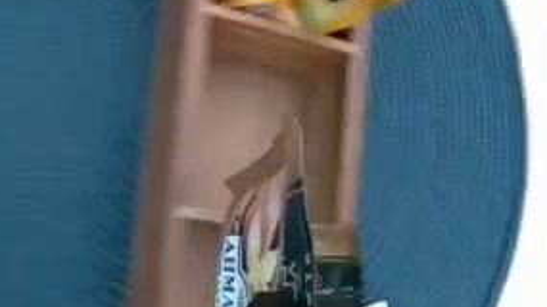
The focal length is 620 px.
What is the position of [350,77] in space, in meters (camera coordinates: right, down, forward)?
(0.031, -0.030, 0.259)

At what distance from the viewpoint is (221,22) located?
0.239m

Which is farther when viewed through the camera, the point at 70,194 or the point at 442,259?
the point at 442,259

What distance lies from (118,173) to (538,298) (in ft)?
0.816

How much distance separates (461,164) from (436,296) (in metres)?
0.073

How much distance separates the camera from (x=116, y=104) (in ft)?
0.861

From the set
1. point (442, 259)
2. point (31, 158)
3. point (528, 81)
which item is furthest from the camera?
point (528, 81)

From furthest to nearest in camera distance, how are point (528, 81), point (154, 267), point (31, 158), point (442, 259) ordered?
point (528, 81) > point (442, 259) > point (31, 158) > point (154, 267)

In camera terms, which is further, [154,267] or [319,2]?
[319,2]

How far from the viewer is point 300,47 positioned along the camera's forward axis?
256 millimetres

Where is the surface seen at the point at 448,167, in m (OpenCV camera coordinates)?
(0.092, 0.008, 0.338)

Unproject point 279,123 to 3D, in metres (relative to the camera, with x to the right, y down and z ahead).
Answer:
(0.002, -0.013, 0.281)

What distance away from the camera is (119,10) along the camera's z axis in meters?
0.269

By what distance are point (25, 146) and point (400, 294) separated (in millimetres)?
192

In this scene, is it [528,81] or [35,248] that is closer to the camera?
[35,248]

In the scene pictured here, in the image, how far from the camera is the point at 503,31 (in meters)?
0.369

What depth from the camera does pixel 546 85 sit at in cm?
38.0

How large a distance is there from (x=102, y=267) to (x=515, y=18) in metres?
0.275

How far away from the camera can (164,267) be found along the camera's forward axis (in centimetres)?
21.3

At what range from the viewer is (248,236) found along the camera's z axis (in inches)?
4.99

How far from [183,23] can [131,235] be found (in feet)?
0.292

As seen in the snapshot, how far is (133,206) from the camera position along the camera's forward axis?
0.848 feet

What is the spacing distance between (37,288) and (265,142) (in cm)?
11.4
